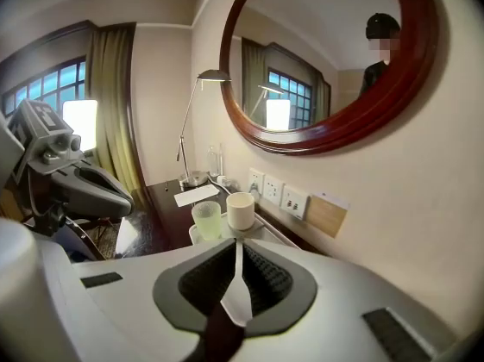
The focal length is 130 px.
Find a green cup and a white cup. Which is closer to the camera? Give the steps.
Green cup: pixel (207, 220), depth ≈ 31.8 cm
White cup: pixel (239, 209), depth ≈ 35.2 cm
Compare the depths: 31.8 < 35.2
Answer: green cup
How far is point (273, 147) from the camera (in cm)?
39.1
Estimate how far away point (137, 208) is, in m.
0.510
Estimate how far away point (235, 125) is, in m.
0.551
